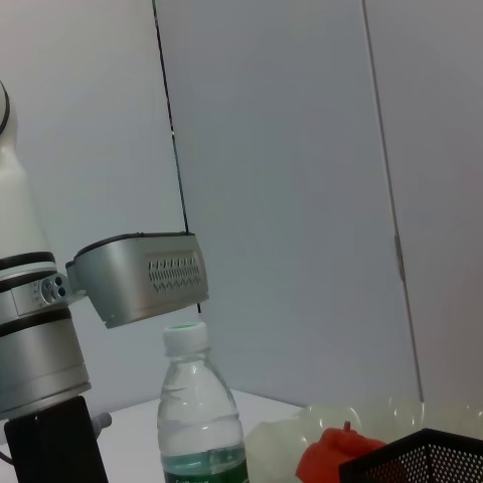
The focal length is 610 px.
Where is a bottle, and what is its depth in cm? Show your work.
Position in the image: (197, 422)
Opposite edges: (158, 409), (233, 401)
Span in the image = √((233 − 158)² + (409 − 401)²) = 75 px
Real span ≈ 5.3 cm
Depth = focal length × real span / span in the image = 610 × 5.3 / 75 = 43.1 cm
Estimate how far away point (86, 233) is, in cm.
91.3
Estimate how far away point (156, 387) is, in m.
0.949
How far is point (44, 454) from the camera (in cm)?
30.0
